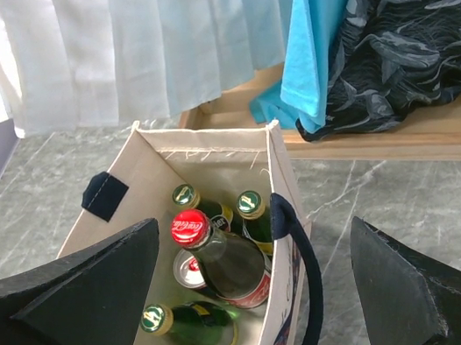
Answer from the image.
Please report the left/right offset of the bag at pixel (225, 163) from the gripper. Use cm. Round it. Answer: 3 centimeters to the left.
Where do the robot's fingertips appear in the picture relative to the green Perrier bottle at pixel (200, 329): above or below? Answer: Above.
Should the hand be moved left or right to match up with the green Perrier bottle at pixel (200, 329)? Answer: Left.
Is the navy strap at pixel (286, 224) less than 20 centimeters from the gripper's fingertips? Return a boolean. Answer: True
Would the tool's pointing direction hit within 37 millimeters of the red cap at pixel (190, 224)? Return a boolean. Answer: False
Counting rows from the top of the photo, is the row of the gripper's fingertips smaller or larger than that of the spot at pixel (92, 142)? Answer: Larger.
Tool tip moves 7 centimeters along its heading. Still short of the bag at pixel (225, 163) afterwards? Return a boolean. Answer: True
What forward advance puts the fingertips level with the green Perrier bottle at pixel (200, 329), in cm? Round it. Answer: Around 3 centimeters.
